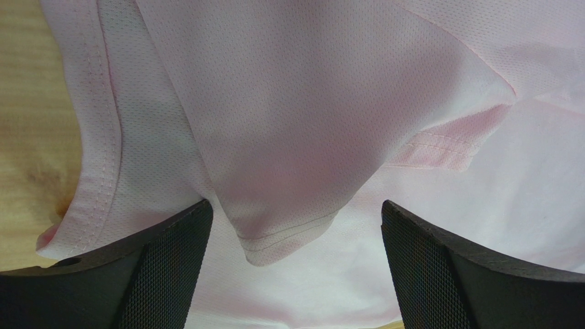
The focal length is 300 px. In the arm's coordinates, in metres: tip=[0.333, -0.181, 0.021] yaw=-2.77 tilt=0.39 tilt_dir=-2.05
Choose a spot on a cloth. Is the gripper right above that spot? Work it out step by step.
Cloth: at (295, 111)
Where the gripper would land: (295, 205)
Gap right in the picture ≈ 0.002 m
Gap up in the picture ≈ 0.047 m
Picture right, in the arm's axes = (cos(yaw), sin(yaw)) = (cos(-2.77), sin(-2.77)) = (-0.932, -0.363)
Picture up, in the arm's axes = (-sin(yaw), cos(yaw)) = (0.363, -0.932)
Move = gap right × picture right + gap up × picture up = 0.002 × (-0.932, -0.363) + 0.047 × (0.363, -0.932) = (0.015, -0.045) m
Target = tip + move = (0.333, -0.181) + (0.015, -0.045) = (0.348, -0.226) m
Distance to move = √(0.015² + (-0.045)²) = 0.047 m
Lined up (within 0.02 m)? 0.047 ≥ 0.02, so no
